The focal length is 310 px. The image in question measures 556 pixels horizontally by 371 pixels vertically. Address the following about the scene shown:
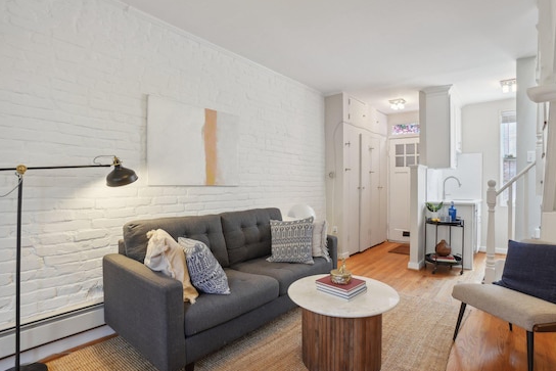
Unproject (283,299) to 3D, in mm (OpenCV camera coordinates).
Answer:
(49, 916, 2498)

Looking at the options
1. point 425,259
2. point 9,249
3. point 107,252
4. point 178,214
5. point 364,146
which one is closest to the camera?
point 9,249

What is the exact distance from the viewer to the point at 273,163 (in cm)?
386

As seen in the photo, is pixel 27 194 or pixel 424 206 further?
pixel 424 206

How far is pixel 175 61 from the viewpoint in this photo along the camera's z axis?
111 inches

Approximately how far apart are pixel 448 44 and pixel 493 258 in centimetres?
226

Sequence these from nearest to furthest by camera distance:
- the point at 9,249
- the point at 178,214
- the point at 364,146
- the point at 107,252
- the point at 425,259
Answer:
the point at 9,249 < the point at 107,252 < the point at 178,214 < the point at 425,259 < the point at 364,146

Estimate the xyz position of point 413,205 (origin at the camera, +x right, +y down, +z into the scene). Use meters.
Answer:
(1.87, 0.28, 4.19)

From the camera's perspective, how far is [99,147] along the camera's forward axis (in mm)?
2358

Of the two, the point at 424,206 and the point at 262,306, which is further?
the point at 424,206

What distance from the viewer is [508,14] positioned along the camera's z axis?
246cm

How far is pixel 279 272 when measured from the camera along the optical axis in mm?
2542

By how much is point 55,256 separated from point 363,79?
375 centimetres

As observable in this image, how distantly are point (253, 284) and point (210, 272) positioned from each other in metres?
0.37

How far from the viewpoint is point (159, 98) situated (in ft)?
8.80

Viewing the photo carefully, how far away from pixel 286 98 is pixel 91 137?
2.41 meters

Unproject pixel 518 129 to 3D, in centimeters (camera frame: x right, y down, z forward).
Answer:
(267, -62, 330)

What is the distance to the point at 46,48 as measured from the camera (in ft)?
6.89

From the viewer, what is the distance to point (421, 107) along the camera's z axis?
446 centimetres

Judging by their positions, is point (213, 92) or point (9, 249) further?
point (213, 92)

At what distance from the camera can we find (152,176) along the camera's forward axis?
2650 millimetres

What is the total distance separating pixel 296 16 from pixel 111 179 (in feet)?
6.32

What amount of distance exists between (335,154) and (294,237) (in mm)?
2102
